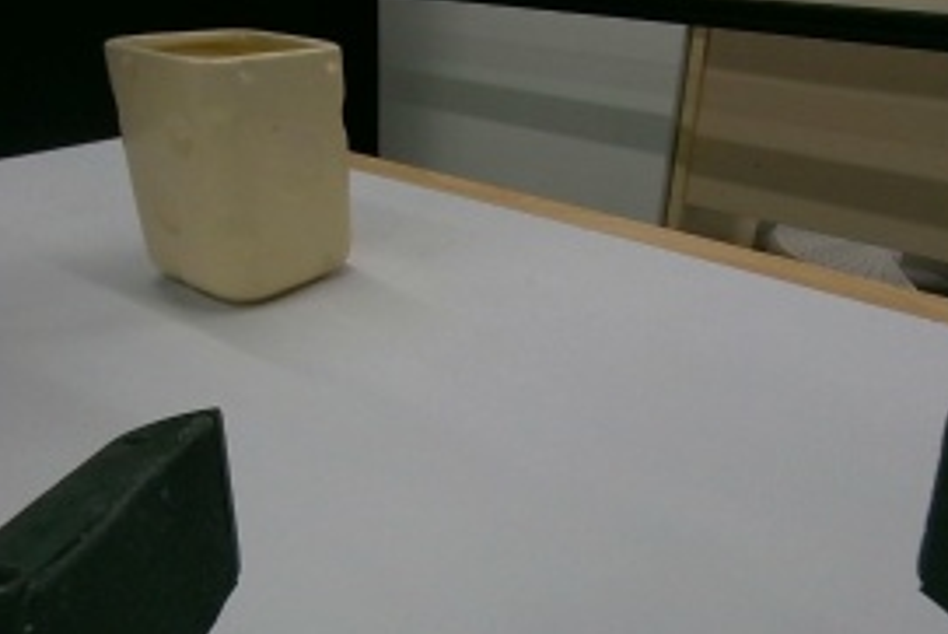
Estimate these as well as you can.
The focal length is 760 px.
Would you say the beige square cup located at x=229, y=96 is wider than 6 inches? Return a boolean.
False
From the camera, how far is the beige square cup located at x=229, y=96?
Approximately 0.305 metres.
